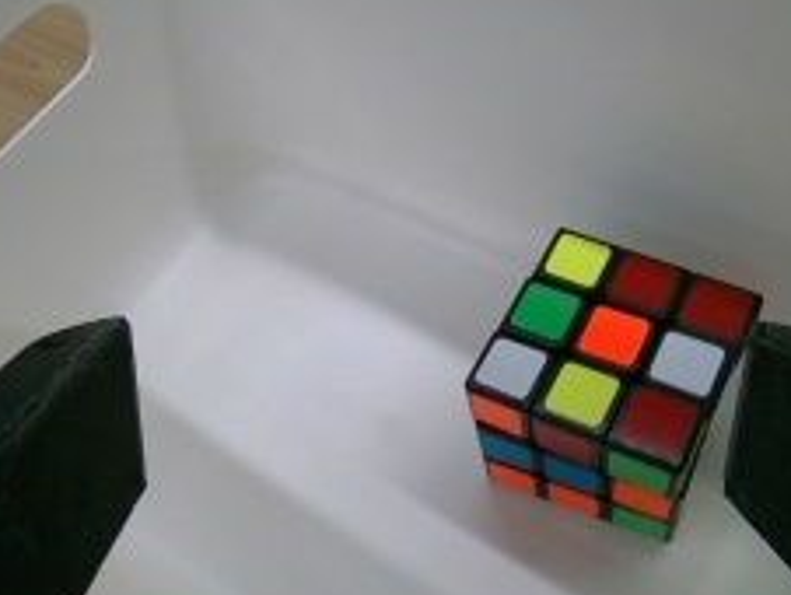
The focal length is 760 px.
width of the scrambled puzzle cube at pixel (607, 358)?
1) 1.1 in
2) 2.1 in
2

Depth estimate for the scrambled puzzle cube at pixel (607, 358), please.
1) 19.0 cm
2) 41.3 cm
1

